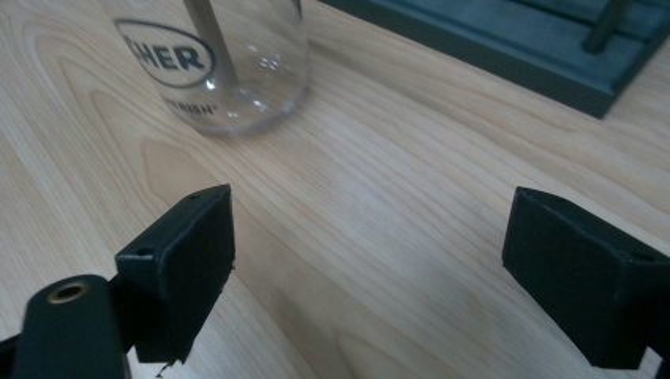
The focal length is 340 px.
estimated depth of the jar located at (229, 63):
12.5 cm
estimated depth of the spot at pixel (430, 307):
11.2 cm
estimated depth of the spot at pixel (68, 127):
17.7 cm
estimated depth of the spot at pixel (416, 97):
16.7 cm
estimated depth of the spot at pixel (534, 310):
10.9 cm
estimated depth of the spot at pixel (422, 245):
12.4 cm
